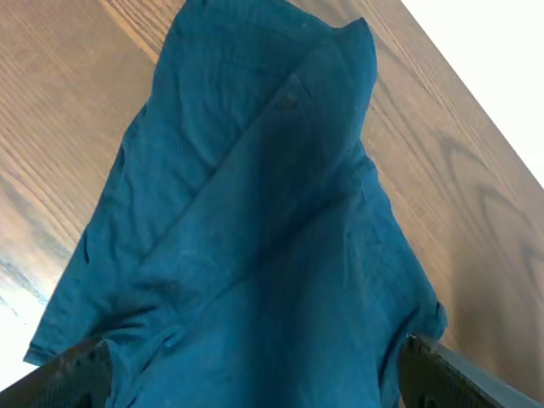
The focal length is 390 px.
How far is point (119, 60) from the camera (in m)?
0.41
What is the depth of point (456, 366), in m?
0.07
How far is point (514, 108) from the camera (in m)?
0.54
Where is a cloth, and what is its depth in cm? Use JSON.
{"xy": [246, 283], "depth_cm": 37.2}
